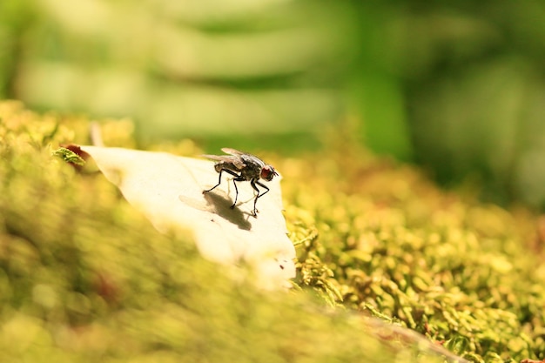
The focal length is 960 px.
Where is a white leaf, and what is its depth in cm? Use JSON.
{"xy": [206, 211], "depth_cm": 11.1}
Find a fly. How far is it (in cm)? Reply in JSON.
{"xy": [243, 171], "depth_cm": 12.1}
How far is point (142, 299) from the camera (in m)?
0.094
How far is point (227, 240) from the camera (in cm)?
10.5
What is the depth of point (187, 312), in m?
0.094
